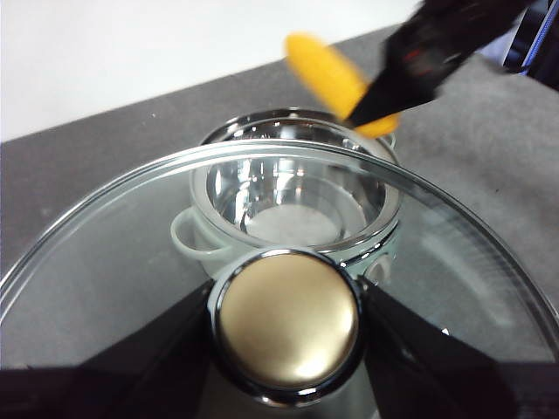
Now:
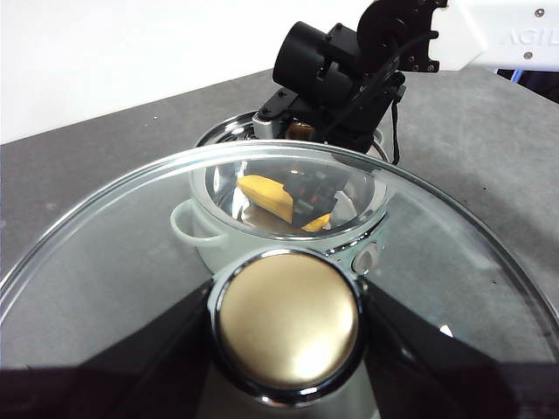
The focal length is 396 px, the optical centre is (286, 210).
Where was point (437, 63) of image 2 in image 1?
moved
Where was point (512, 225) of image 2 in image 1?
[526, 230]
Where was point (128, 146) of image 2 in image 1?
[126, 146]
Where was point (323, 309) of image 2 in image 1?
moved
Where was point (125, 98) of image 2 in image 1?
[122, 95]
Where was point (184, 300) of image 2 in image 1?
on the gripper
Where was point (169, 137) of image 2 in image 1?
[168, 136]
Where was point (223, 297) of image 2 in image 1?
moved
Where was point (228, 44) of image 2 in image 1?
[228, 37]
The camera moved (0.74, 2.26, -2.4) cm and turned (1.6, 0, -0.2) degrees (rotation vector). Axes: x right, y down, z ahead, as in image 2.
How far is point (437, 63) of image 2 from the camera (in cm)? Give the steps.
In image 1: it moved, so can't triangulate
Depth ~ 33.4 cm
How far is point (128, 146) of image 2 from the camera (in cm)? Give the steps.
In image 1: (126, 146)
Lens distortion: small
With the camera's turn undone = (126, 146) rotated by (-1.6, 0, 0.2) degrees = (127, 157)
Shift in y = 157 - 146 = 11 px
Pixels from centre = 157 - 210 = -53 px
Depth = (focal length * move down - pixels from centre * move ahead) / shift = (396 * 2.26 - (-53) * (-2.4)) / 11 = (894.96 - 127.2) / 11 = 767.76 / 11 = 69.8 cm
